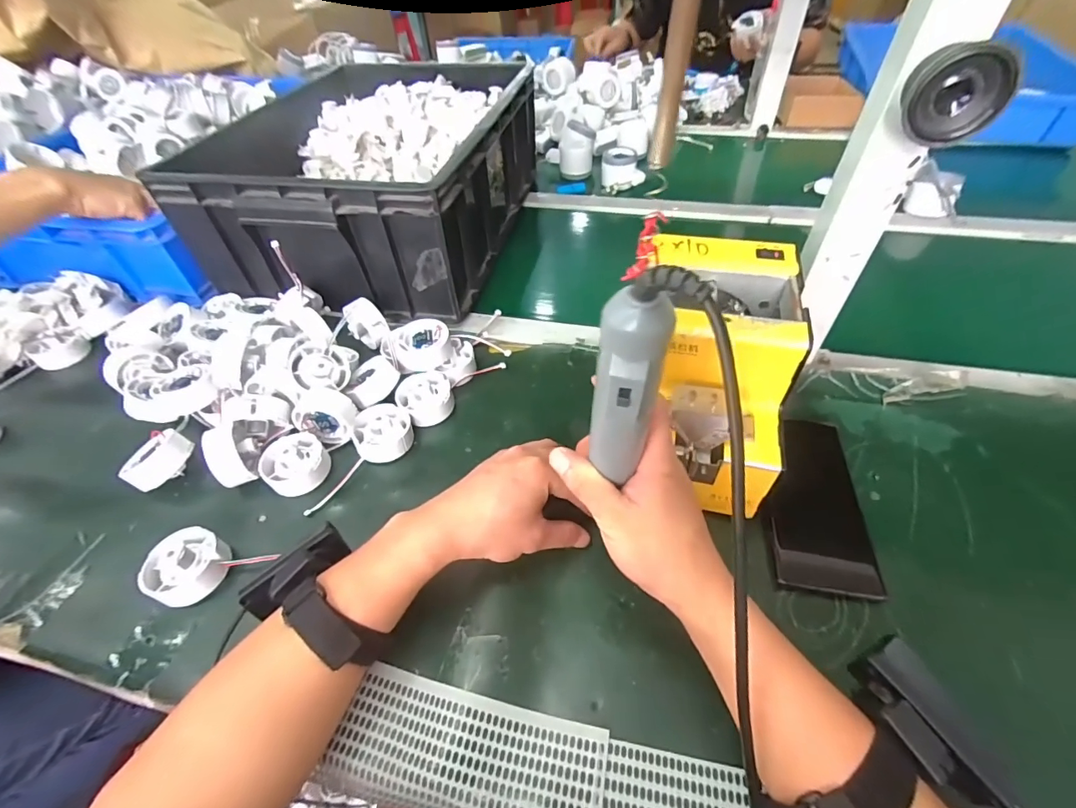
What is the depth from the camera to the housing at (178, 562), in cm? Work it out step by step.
Edges: (214, 533), (155, 601)
Actual span across the line of sight ≈ 7.0 cm
Span in pixels = √((214 - 155)² + (601 - 533)²) = 90 px
Focal length ≈ 470 px
Depth = focal length · actual span / span in pixels = 470 · 7.0 / 90 = 36.6 cm
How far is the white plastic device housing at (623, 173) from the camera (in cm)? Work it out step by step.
Edges: (615, 146), (615, 193)
Actual span across the line of sight ≈ 8.1 cm
Span in pixels = 193 - 146 = 47 px
Depth = focal length · actual span / span in pixels = 470 · 8.1 / 47 = 81.0 cm
